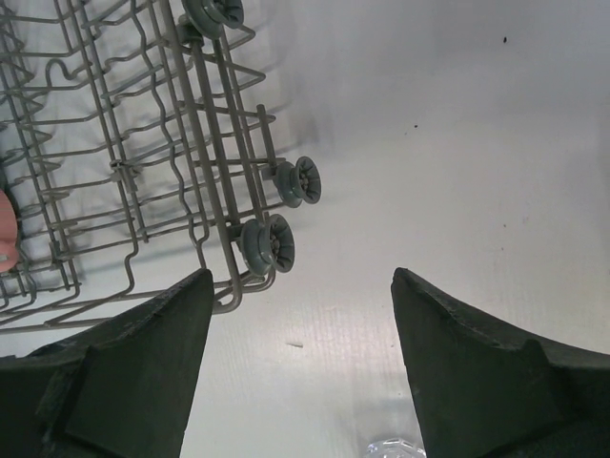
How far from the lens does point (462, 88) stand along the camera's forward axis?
0.217 meters

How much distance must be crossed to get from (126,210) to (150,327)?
28.2 cm

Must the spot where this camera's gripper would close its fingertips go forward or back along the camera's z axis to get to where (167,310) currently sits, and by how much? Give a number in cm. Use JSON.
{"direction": "back", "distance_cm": 5.0}

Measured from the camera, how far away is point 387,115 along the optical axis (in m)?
0.237

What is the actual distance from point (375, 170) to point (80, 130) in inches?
11.00

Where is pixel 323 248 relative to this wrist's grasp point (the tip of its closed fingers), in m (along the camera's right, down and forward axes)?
(0.013, -0.003, 0.122)

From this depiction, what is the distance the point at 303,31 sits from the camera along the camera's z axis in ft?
0.808

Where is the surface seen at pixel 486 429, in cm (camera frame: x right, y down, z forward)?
(3.6, 4.0, 7.4)

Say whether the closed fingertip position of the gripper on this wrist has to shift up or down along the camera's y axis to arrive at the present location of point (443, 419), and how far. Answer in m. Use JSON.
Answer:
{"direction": "down", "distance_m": 0.032}

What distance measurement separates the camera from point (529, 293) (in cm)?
22.4

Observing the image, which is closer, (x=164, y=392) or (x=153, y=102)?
(x=164, y=392)

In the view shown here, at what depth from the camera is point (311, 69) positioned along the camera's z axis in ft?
0.818

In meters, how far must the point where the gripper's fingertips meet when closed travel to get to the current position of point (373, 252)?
0.118

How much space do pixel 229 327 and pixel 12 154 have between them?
29.9 centimetres

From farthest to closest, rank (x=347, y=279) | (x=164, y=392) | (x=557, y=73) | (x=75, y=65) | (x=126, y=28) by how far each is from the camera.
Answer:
1. (x=75, y=65)
2. (x=126, y=28)
3. (x=347, y=279)
4. (x=557, y=73)
5. (x=164, y=392)

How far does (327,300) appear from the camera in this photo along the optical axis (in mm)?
278

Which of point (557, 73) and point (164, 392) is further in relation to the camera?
point (557, 73)

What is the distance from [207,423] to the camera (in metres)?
0.353

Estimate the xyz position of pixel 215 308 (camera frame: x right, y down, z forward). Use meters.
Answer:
(-0.048, 0.042, 0.196)

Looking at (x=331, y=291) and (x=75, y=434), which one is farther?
(x=331, y=291)

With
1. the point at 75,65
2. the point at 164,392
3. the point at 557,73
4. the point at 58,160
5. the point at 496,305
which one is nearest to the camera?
the point at 164,392

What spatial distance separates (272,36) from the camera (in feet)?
0.836

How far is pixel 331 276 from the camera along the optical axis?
27.3cm

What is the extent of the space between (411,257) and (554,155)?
0.101 m

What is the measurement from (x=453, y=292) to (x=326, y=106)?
14.9 cm

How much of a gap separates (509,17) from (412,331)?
186 mm

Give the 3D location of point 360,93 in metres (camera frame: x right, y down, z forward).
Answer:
(0.034, -0.088, 0.240)
